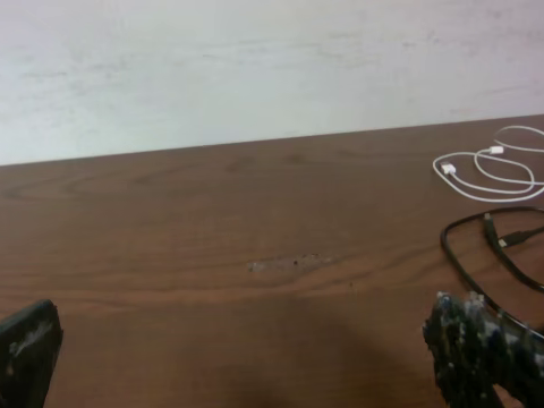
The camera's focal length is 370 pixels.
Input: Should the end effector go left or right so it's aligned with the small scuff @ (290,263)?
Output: right
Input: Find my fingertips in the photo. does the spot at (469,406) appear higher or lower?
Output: lower
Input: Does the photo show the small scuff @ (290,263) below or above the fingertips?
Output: above
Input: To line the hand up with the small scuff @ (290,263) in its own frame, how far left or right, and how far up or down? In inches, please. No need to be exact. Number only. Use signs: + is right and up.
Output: (2, -5)
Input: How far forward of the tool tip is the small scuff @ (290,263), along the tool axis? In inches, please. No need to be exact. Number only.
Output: 9
